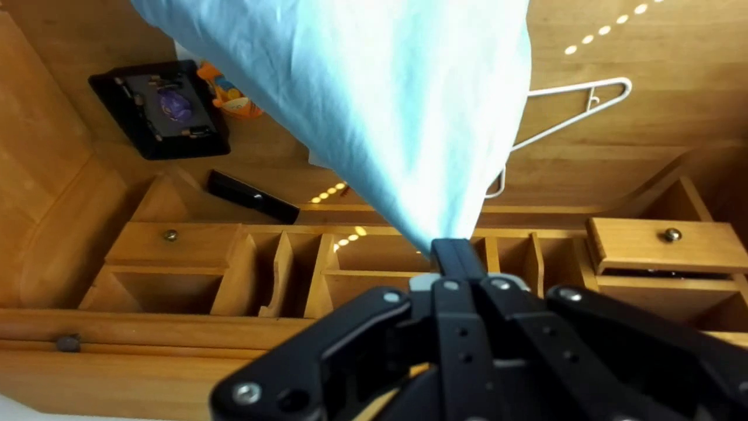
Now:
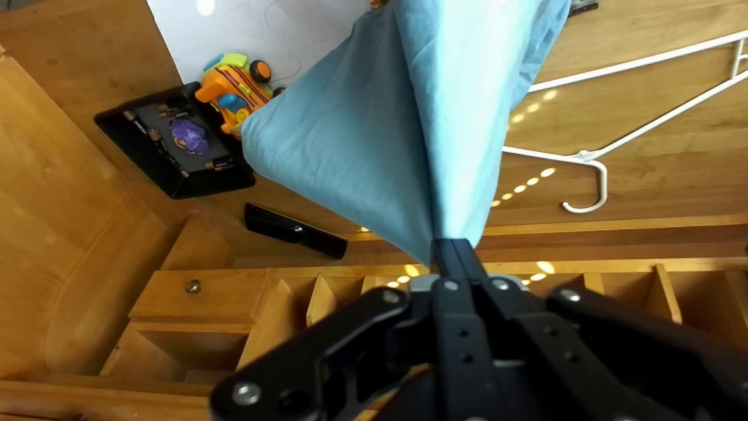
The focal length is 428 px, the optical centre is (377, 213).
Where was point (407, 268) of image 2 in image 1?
[356, 228]
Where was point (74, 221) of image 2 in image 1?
[49, 171]
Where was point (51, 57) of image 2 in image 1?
[50, 17]
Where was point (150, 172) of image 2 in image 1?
[129, 132]
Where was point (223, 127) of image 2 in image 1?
[214, 102]
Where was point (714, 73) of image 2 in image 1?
[576, 107]
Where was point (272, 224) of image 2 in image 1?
[234, 190]
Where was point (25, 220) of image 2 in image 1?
[9, 164]
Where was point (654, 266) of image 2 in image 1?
[531, 234]
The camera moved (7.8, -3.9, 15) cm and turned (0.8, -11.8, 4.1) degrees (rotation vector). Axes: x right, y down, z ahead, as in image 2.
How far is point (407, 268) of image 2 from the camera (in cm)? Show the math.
Match in image 1: (356, 228)
Lens distortion: small
With the camera's turn undone = (356, 228) rotated by (-0.8, 11.8, -4.1) degrees = (446, 233)
Shift in x = 446 - 407 = 39 px
Pixels from centre = 446 - 377 = 69 px
Depth = (focal length * move right - pixels from centre * move ahead) / shift = (428 * 7.8 - 69 * 15) / 39 = (3338.4 - 1035) / 39 = 2303.4 / 39 = 59.1 cm
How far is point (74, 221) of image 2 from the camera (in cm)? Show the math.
Match in image 1: (49, 171)
Lens distortion: small
With the camera's turn undone = (49, 171) rotated by (-0.8, 11.8, -4.1) degrees = (170, 200)
Shift in x = 170 - 74 = 96 px
Pixels from centre = 170 - 377 = -207 px
Depth = (focal length * move right - pixels from centre * move ahead) / shift = (428 * 7.8 - (-207) * 15) / 96 = (3338.4 - (-3105)) / 96 = 6443.4 / 96 = 67.1 cm
